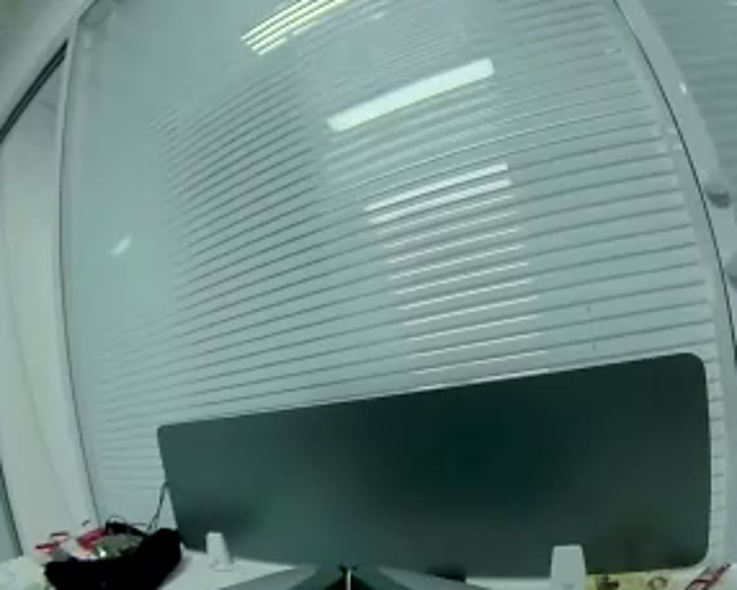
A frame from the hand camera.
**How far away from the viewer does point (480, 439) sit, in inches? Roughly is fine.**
It's roughly 16 inches from the lens.

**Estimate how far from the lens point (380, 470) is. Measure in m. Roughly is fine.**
The depth is 0.44 metres.

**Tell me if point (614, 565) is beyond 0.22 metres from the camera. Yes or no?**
Yes.

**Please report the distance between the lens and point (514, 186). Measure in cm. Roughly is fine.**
Roughly 46 centimetres.

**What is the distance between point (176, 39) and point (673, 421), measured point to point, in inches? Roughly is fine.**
Around 44 inches.

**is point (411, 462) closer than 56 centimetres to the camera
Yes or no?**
Yes.

